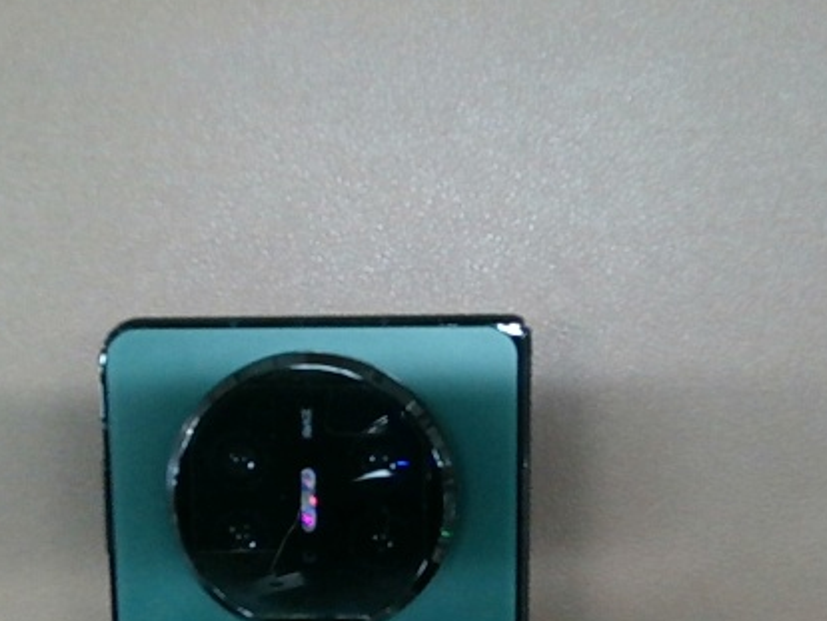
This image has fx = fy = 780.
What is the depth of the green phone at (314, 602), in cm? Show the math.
Physical span ≈ 6.8 cm
Endpoints: (114, 602), (524, 602)
Span in the image = 524 - 114 = 410 px
Distance = focal length · physical span / span in the image = 780 · 6.8 / 410 = 12.9 cm
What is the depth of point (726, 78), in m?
0.13
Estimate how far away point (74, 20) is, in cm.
13.1
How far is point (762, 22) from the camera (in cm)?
12.8
